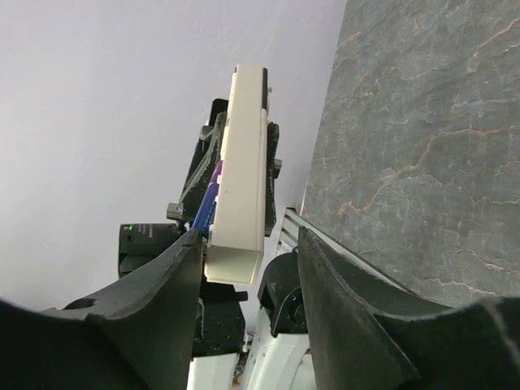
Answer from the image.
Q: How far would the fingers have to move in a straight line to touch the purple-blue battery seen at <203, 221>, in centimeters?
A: 2.2
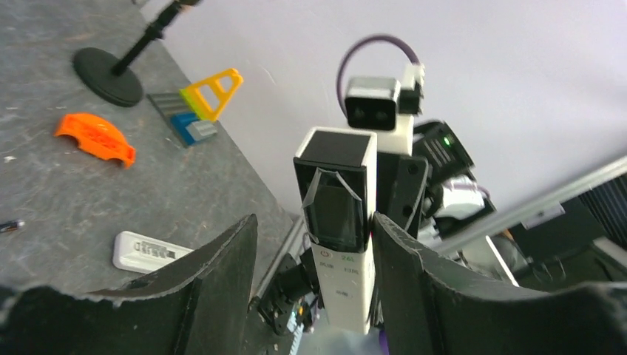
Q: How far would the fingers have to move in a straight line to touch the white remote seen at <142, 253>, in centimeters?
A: 34.6
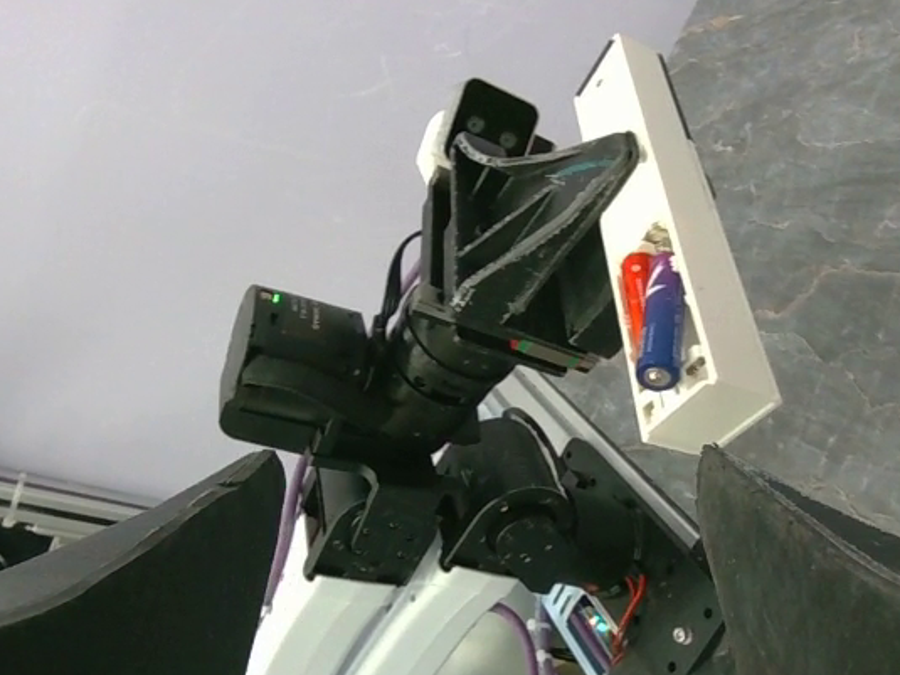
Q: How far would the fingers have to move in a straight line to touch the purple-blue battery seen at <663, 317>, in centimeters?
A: 6.2
